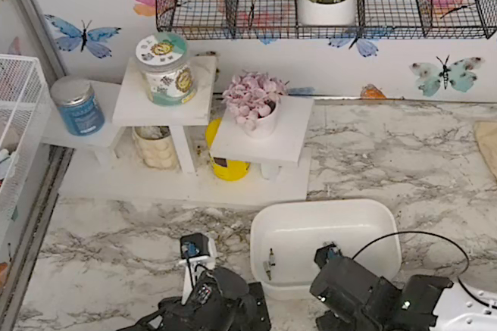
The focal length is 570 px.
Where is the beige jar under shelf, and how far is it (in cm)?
(156, 146), 105.4 cm
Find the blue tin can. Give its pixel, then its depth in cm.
(81, 112), 92.4 cm
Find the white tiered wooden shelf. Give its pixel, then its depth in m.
(144, 151), 1.065 m
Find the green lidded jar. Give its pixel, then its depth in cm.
(170, 82), 87.0 cm
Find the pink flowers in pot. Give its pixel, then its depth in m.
(253, 98), 0.884 m
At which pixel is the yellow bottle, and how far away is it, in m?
(229, 170), 1.052 m
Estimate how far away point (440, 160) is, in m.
1.138
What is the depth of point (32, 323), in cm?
92.4
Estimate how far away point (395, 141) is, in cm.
116.9
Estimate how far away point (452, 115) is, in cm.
121.5
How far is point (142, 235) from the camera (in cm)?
102.9
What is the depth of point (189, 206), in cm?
106.8
